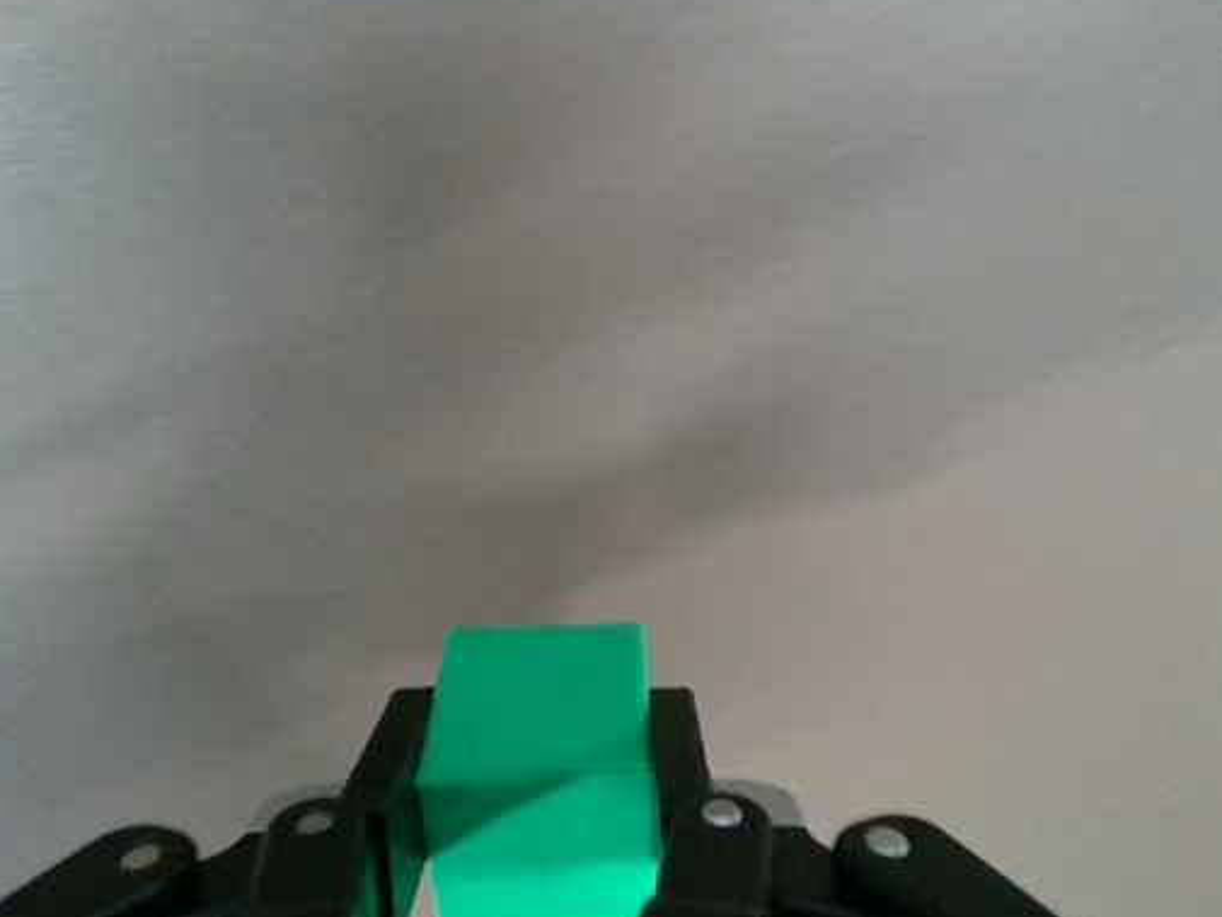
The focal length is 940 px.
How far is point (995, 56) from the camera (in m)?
0.18
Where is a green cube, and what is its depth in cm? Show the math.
Position in the image: (535, 785)
Endpoints: (417, 782), (652, 777)
Apparent size = √((652 - 417)² + (782 - 777)²) = 235 px
Real size ≈ 3.3 cm
Depth = focal length · real size / apparent size = 940 · 3.3 / 235 = 13.2 cm
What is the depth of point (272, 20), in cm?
17.2
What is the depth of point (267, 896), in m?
0.10
